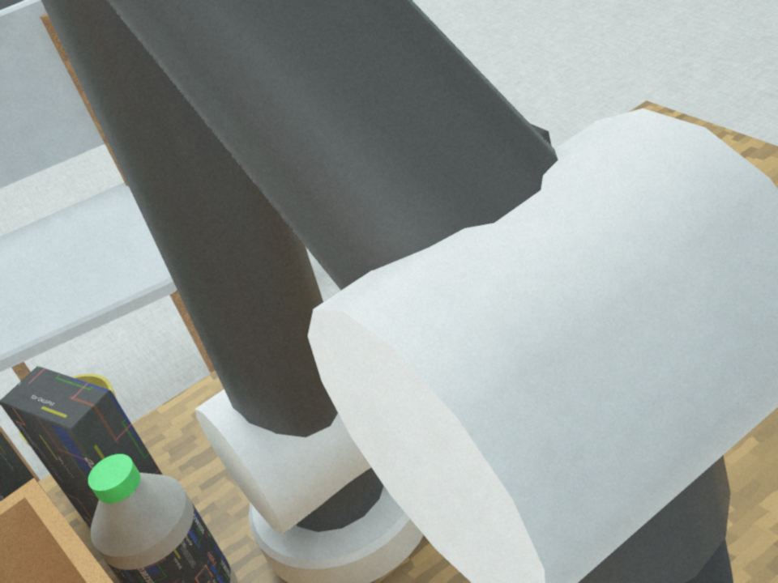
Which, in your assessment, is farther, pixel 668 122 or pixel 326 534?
pixel 326 534

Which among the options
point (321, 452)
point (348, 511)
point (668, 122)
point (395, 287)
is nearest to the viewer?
point (395, 287)

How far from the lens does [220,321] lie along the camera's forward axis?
54.9 cm

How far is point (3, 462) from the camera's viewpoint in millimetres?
698

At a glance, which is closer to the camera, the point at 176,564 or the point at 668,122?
the point at 668,122

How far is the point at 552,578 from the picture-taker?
239 millimetres

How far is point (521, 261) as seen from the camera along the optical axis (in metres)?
0.246

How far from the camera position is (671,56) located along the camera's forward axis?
2.701 meters

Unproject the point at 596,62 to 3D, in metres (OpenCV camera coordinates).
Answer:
(0.588, -0.650, 2.787)

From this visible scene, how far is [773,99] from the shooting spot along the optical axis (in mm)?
2403

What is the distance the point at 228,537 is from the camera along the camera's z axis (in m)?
0.753

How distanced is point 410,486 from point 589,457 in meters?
0.073

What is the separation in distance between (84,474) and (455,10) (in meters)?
2.890

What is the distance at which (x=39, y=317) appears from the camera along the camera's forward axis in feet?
5.399

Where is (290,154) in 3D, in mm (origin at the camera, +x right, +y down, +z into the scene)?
(-29, -40, 288)

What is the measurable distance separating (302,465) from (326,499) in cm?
4.6

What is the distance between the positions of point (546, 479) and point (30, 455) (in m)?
2.065
